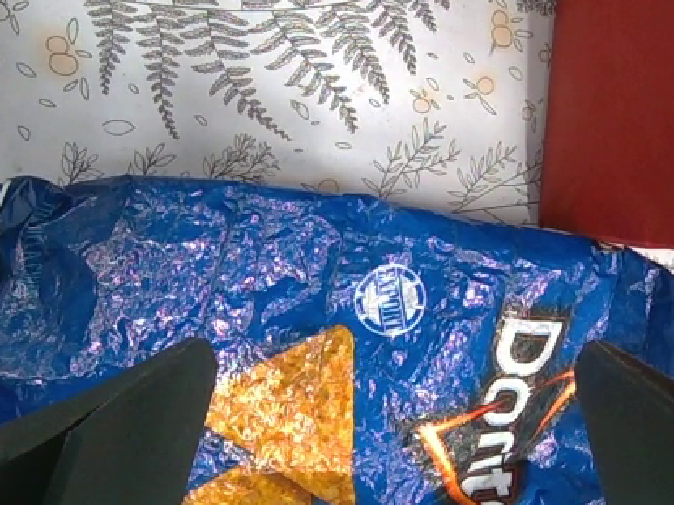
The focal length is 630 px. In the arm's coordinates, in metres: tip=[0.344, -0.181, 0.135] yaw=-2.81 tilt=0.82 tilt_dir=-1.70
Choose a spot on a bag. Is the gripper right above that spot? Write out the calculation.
Bag: at (396, 418)
Spot straight below the gripper: (284, 284)
Offset right in the image ≈ 0.043 m
Offset up in the image ≈ -0.059 m
Image right, in the arm's axes = (cos(yaw), sin(yaw)) = (cos(-2.81), sin(-2.81)) = (-0.946, -0.326)
Image up, in the arm's axes = (-sin(yaw), cos(yaw)) = (0.326, -0.946)
Move = offset right × image right + offset up × image up = 0.043 × (-0.946, -0.326) + (-0.059) × (0.326, -0.946) = (-0.060, 0.042) m
Goal = tip + move = (0.344, -0.181) + (-0.060, 0.042) = (0.284, -0.139) m
Distance to move = √((-0.060)² + 0.042²) = 0.073 m
Lined up (within 0.02 m)? 0.073 ≥ 0.02, so no
